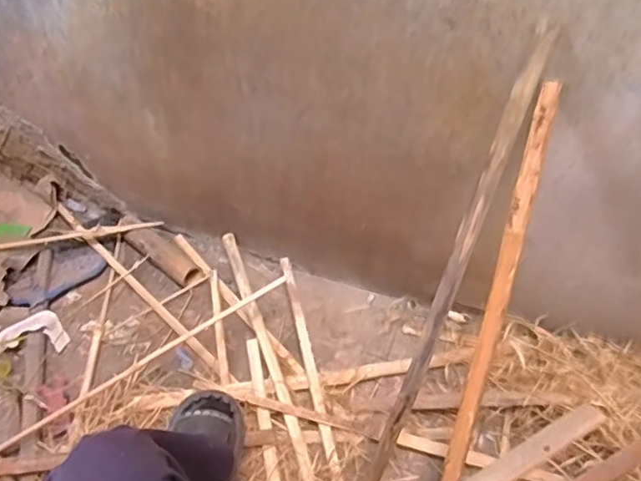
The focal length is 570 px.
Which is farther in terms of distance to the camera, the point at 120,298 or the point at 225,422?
the point at 120,298

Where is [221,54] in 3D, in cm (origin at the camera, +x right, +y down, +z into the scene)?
(-16.6, -31.1, 95.5)

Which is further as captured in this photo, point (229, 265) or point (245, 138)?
point (229, 265)

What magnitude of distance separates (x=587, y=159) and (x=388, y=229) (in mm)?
375

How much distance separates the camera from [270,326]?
3.851ft

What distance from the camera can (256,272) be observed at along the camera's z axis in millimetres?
1255

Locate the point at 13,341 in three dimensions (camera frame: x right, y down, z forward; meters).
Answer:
(-0.622, 0.205, 1.140)

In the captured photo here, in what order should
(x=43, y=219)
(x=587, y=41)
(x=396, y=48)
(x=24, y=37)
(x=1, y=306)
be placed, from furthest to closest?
(x=43, y=219), (x=1, y=306), (x=24, y=37), (x=396, y=48), (x=587, y=41)

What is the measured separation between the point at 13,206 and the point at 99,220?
0.817 ft

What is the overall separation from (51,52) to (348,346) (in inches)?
31.84

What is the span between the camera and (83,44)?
3.383ft

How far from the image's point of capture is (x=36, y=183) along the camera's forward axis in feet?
4.574

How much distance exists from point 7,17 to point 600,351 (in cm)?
124.7

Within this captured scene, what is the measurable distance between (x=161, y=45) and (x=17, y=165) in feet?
2.093

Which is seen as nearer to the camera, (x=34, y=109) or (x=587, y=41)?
(x=587, y=41)

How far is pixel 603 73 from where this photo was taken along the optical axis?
761mm

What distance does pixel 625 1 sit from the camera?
27.23 inches

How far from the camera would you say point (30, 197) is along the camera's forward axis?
4.685 feet

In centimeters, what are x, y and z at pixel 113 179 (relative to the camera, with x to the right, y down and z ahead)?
(-47.9, -14.1, 130.6)

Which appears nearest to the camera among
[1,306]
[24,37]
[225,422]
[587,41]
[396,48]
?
[587,41]

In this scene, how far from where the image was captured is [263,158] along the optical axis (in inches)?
42.99

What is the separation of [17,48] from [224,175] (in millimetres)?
459

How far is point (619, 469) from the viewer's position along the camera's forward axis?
885 millimetres
